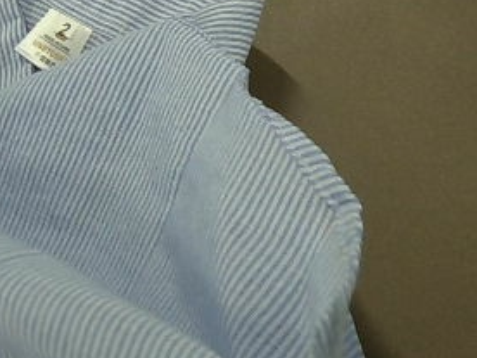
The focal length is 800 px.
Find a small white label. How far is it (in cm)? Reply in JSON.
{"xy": [54, 42], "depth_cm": 30.6}
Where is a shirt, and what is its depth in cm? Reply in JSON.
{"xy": [26, 310], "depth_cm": 22.1}
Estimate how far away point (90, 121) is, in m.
0.279
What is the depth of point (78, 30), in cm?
31.0
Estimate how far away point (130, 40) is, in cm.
27.9
